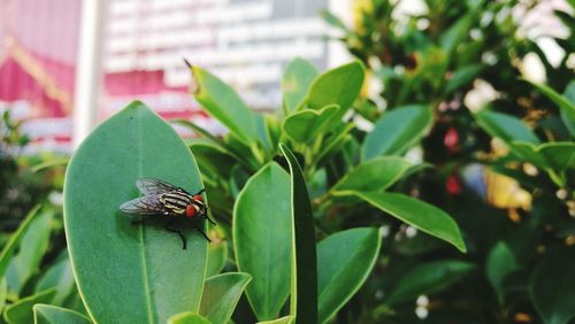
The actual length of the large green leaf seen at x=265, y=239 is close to 2 centimeters.
